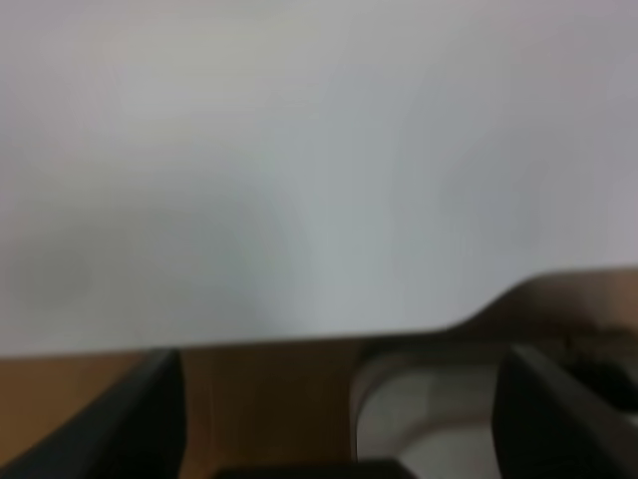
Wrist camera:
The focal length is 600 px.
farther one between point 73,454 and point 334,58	Point 334,58.
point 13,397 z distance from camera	311 millimetres.
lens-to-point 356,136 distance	285 millimetres.
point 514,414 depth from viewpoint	113 millimetres.
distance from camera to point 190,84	278 millimetres.
